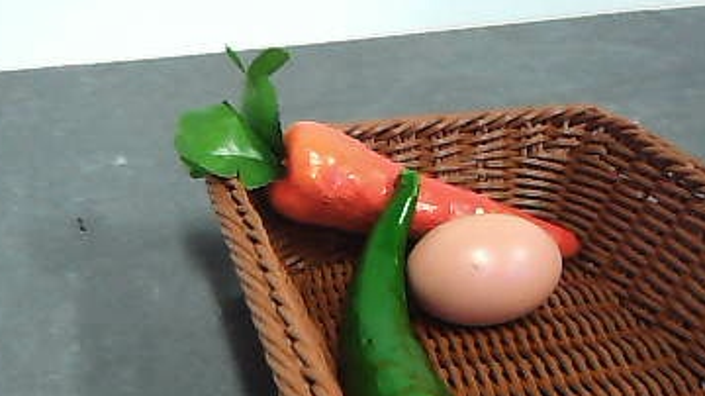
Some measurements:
If things can only be pushed leftward in the camera's view, which of the carrot near (335, 181) or the egg near (484, 267) should be pushed to widen the gap between them? Answer in JSON.
Answer: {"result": "the carrot"}
If the image were rotated 90 degrees clockwise, would the carrot near (335, 181) be below or above the egg near (484, 267)? Answer in JSON.
Answer: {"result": "above"}
Counting pixel rows from the top of the image, which of the egg near (484, 267) or the carrot near (335, 181) has the higher row index? Answer in JSON.
Answer: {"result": "the egg"}
